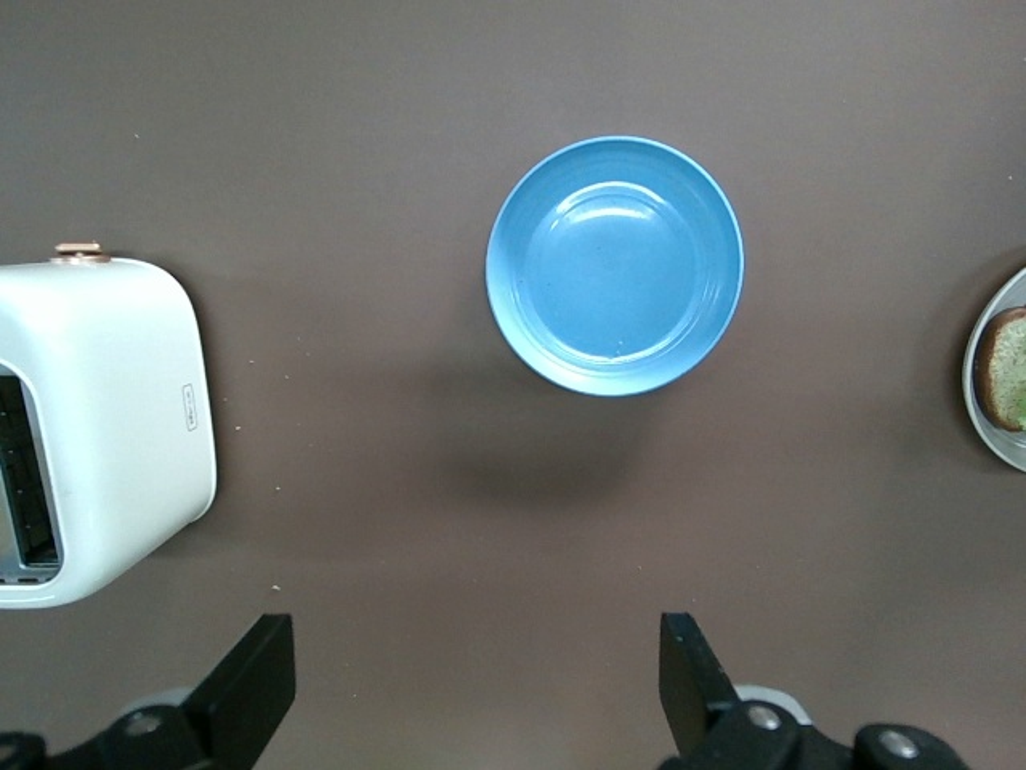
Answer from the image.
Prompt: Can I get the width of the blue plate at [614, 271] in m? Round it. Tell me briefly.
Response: Somewhere near 0.20 meters.

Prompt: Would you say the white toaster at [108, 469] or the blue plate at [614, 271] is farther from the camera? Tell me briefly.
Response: the blue plate

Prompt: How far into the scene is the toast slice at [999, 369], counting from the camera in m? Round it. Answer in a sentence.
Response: Its depth is about 0.49 meters.

